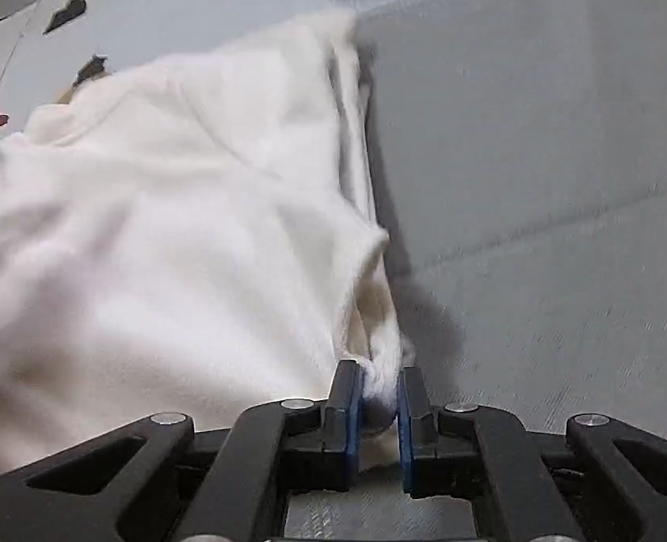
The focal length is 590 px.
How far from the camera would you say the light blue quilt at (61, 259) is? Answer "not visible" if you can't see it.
not visible
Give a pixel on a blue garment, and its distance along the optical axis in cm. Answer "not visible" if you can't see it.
not visible
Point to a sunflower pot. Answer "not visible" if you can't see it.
not visible
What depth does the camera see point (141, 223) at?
Roughly 21.0 cm.
